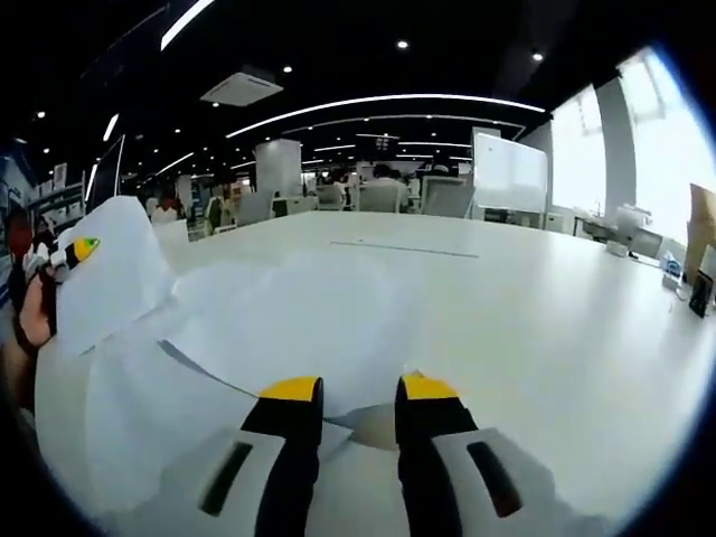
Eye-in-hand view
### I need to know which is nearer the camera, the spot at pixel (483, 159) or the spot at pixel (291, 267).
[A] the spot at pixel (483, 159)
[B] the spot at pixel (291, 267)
B

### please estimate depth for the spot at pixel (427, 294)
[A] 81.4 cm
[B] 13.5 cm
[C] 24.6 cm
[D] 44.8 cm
C

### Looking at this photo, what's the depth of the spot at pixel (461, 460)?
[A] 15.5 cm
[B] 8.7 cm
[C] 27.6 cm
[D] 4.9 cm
D

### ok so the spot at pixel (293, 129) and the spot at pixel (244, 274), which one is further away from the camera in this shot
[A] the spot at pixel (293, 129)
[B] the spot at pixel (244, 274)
A

